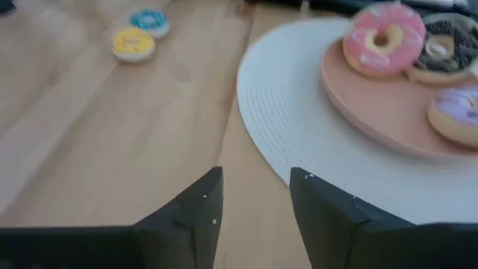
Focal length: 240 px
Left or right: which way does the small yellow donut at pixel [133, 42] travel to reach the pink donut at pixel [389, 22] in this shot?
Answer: right
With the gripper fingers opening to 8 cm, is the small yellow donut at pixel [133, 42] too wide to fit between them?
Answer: no
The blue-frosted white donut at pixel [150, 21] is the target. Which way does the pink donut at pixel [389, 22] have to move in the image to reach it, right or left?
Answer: left
